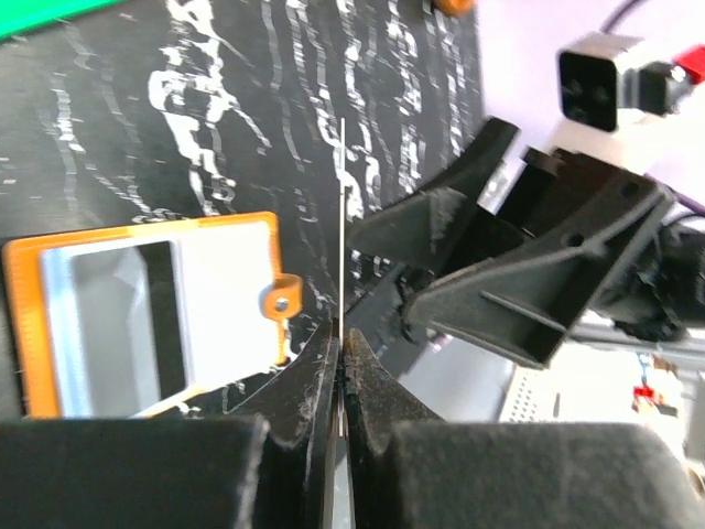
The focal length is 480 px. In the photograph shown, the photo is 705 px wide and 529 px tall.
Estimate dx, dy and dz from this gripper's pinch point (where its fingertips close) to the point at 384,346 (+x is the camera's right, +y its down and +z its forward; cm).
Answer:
(3.7, 6.4, 33.7)

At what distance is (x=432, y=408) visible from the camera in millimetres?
613

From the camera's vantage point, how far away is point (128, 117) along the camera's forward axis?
237 mm

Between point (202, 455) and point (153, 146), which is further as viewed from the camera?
point (153, 146)

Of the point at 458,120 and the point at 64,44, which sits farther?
the point at 458,120

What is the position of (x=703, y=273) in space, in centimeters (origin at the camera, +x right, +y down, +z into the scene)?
(18.7, 0.5, 25.3)

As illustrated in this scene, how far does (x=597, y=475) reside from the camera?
30 mm

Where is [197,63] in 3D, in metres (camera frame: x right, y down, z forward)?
(-0.088, -0.115, 0.270)

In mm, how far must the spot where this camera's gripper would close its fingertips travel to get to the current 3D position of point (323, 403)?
68

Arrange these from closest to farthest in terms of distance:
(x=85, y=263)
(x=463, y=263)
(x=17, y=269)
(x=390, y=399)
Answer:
1. (x=390, y=399)
2. (x=17, y=269)
3. (x=85, y=263)
4. (x=463, y=263)

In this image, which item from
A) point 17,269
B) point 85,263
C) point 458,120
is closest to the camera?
point 17,269

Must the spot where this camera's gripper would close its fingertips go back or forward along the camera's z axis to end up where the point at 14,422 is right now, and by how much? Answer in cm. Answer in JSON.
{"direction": "back", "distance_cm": 11.7}

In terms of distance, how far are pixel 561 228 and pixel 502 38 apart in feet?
1.836

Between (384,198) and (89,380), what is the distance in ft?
1.033

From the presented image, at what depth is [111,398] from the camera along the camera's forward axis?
0.227 metres

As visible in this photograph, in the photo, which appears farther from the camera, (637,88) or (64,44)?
(637,88)

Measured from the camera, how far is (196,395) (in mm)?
283

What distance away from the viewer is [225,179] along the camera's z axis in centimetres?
29.3

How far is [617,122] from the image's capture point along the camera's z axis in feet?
0.803

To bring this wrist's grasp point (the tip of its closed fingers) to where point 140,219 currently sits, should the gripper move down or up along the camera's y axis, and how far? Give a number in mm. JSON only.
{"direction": "up", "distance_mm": 42}

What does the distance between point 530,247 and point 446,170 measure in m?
0.094

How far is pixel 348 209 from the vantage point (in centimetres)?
41.3

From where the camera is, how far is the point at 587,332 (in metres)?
0.812

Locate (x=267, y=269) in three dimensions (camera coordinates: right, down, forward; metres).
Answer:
(-0.056, 0.003, 0.314)

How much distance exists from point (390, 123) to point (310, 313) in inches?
8.14

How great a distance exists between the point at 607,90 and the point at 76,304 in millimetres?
274

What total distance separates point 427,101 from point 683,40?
33.3 cm
